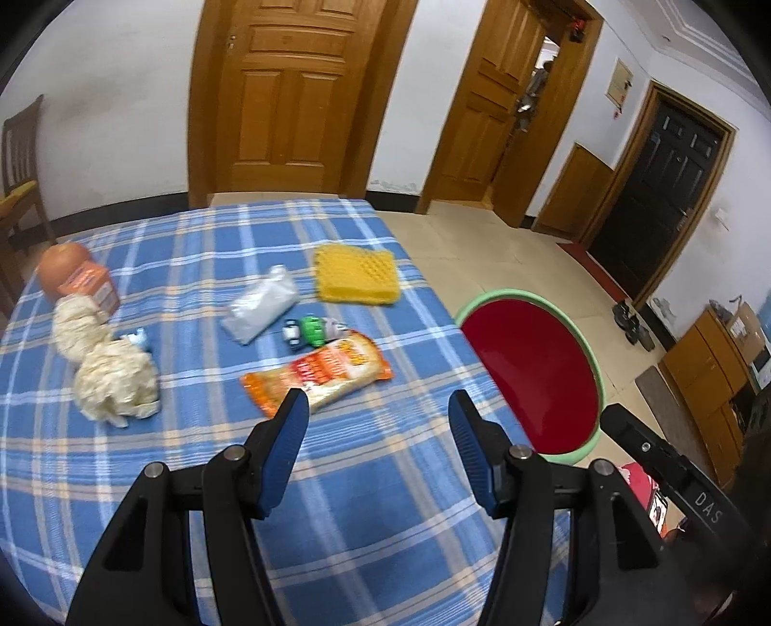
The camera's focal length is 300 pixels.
Input: By the rule that equal-sized things look smaller with distance, which of two equal-sized objects at these positions would seem largest, the orange snack packet located at x=321, y=373 or the yellow sponge?
Output: the orange snack packet
Input: Moving the yellow sponge and the orange snack packet located at x=321, y=373 only sideways so that one eclipses the other as seen from the camera, which does the eclipsing, the orange snack packet located at x=321, y=373 or the yellow sponge?
Output: the orange snack packet
Input: Compared with the left side of the image, does the right side show more or less of the basin located at x=530, y=371?
Output: more
